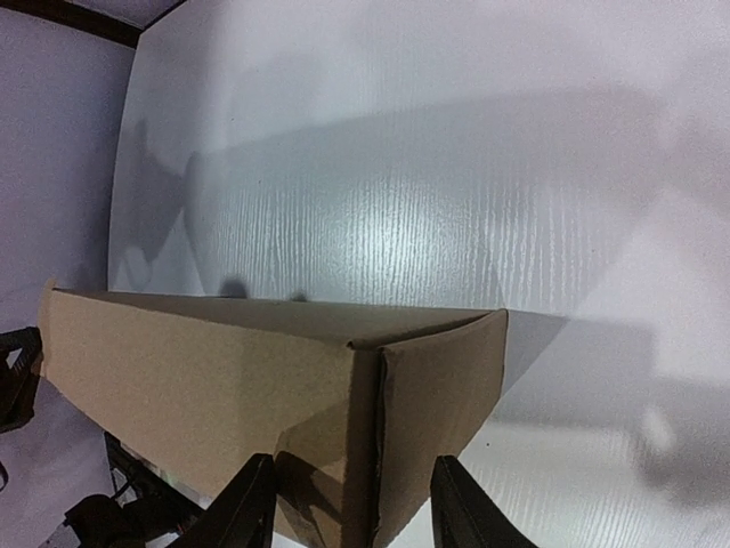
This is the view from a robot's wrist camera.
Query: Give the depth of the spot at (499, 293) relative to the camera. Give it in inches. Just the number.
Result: 9.3
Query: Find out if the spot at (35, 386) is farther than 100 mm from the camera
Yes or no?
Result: Yes.
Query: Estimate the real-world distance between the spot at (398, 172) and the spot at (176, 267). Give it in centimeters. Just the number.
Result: 28.1
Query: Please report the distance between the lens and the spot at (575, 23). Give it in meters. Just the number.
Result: 0.200
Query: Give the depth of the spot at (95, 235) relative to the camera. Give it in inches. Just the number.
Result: 21.6
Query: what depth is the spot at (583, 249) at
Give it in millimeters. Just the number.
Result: 209
